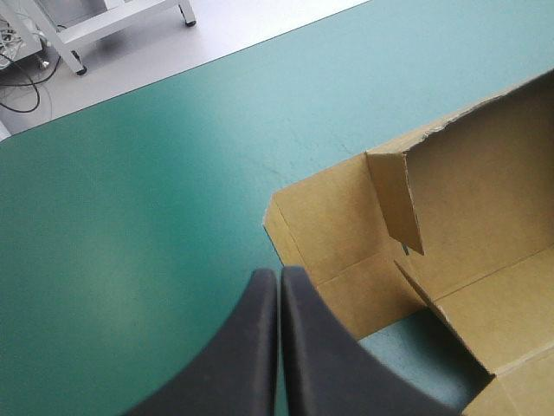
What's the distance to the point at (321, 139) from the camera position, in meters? 0.589 m
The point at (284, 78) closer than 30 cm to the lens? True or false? False
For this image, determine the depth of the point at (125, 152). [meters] 0.629 m
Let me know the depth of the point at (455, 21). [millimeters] 668 mm
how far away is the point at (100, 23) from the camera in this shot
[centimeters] 187.4 cm
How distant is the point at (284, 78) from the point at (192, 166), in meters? 0.200 m
